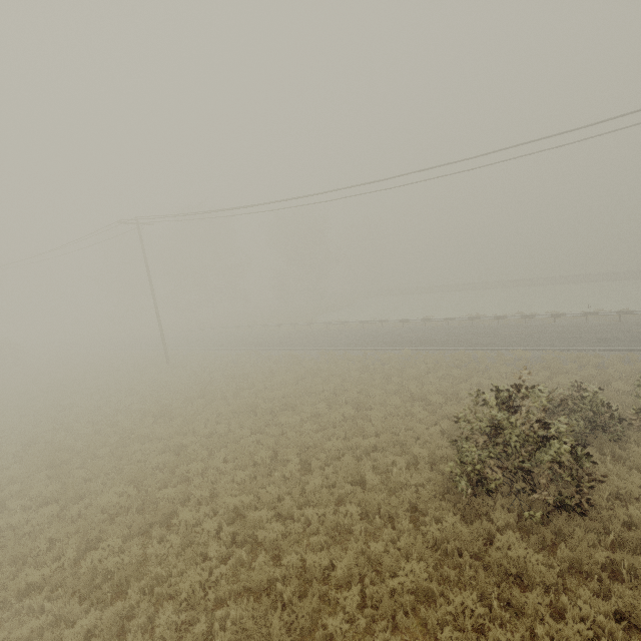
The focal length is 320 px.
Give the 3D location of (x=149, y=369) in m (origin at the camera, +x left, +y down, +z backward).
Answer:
(13.93, 3.96, -26.14)

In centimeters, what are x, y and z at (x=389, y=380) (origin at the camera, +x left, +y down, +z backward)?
(-371, 322, -1734)

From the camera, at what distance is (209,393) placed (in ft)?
61.6

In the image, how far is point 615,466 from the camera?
9070 mm

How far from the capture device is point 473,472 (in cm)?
811

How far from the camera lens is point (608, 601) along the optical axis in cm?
614

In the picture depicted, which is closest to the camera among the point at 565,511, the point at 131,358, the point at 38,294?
the point at 565,511

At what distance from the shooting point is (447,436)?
1195 cm

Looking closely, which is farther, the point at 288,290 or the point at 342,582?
the point at 288,290

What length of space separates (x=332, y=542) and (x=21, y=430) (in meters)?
18.5

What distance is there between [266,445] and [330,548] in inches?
204

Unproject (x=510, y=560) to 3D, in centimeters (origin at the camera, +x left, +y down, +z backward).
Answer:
(-403, 509, -680)

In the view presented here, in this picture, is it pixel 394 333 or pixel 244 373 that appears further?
pixel 394 333

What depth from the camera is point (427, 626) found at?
240 inches

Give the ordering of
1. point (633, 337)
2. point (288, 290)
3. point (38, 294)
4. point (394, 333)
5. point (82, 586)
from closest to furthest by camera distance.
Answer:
point (82, 586), point (633, 337), point (394, 333), point (288, 290), point (38, 294)

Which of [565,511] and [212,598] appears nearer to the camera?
[212,598]

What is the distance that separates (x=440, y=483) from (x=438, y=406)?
5395 millimetres
